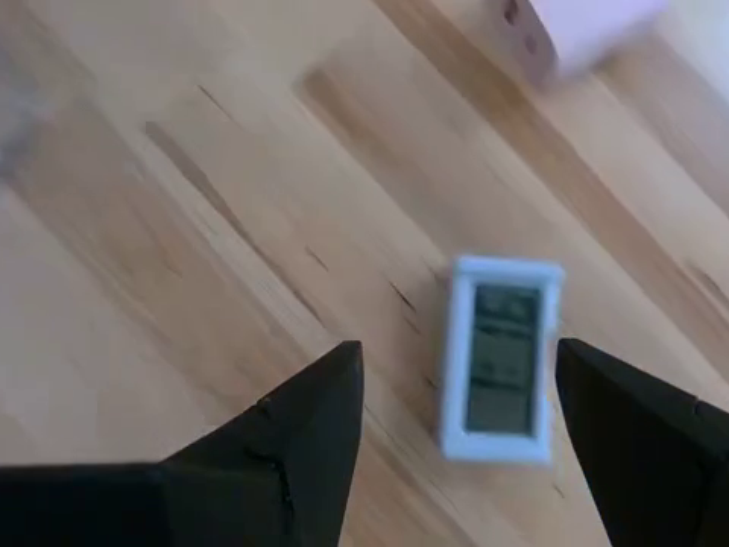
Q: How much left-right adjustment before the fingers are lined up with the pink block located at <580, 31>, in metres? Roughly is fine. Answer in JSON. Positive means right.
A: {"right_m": 0.04}
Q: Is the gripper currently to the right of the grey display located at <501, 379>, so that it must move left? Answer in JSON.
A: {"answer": false}
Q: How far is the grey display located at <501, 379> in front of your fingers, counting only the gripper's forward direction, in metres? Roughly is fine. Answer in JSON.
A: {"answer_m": 0.03}
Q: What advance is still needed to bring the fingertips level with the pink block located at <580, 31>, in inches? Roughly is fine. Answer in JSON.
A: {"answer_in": 3}
